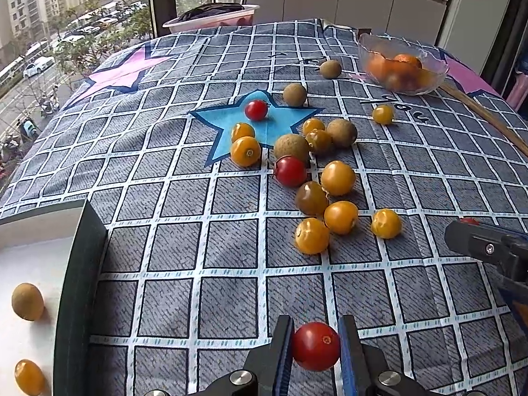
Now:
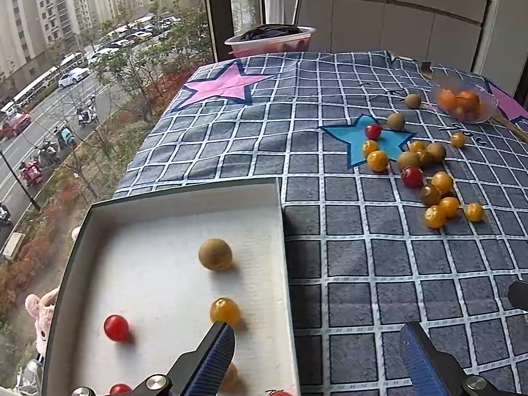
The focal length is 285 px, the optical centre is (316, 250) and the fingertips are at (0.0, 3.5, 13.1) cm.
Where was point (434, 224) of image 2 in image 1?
[309, 249]
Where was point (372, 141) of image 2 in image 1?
[247, 123]
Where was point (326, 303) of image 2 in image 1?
[132, 375]
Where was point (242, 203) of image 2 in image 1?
[60, 231]
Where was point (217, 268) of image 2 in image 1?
[28, 318]
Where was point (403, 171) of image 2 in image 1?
[277, 164]
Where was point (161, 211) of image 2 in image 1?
[8, 240]
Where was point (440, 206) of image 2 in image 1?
[324, 217]
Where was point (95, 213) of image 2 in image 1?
out of view
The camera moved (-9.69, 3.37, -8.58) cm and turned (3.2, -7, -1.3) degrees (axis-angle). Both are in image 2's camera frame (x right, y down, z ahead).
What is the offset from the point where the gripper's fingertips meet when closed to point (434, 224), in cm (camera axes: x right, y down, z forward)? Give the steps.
Match in image 1: (309, 249)
Lens distortion: too large to triangulate
Depth: about 25.4 cm
Right of the camera: about 11.3 cm
Down from the camera: about -2.5 cm
From the fingertips = (right, down, depth) - fingertips = (11.3, -2.5, 25.4) - (0.0, 3.5, 13.1) = (11.3, -6.0, 12.3) cm
If I closed now, would that point be between the fingertips? no
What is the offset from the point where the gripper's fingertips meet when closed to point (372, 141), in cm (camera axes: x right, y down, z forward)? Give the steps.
Match in image 1: (247, 123)
Lens distortion: too large to triangulate
Depth: about 31.3 cm
Right of the camera: about 6.6 cm
Down from the camera: about -12.9 cm
From the fingertips = (right, down, depth) - fingertips = (6.6, -12.9, 31.3) - (0.0, 3.5, 13.1) = (6.6, -16.4, 18.2) cm
If I closed now, would that point be between the fingertips? no
